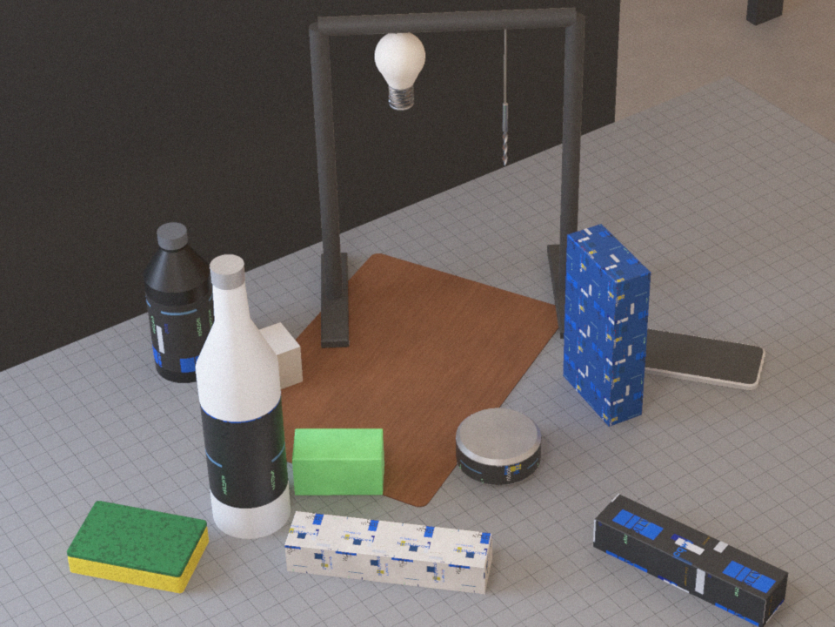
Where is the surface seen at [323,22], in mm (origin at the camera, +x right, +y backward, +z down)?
(-94, -1967, -290)

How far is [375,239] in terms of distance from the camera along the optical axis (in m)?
2.287

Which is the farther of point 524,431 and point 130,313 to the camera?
point 130,313

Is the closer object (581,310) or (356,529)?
(356,529)

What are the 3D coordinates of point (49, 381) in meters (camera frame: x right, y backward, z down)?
(-0.391, -2.098, 0.072)

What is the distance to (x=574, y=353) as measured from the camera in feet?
6.701

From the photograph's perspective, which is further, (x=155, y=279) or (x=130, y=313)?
(x=130, y=313)

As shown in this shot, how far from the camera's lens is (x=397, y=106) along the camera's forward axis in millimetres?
2021

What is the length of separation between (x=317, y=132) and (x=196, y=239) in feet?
1.612

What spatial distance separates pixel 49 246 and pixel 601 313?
751mm

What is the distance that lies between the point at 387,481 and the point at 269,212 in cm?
67.1

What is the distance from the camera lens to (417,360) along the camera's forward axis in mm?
2110

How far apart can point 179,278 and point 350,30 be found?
0.306 m

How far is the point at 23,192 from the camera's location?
2.305 m

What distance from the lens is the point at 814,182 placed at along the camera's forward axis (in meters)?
2.359

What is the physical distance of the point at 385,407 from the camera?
205.1 centimetres

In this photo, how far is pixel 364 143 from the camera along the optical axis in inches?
101.43
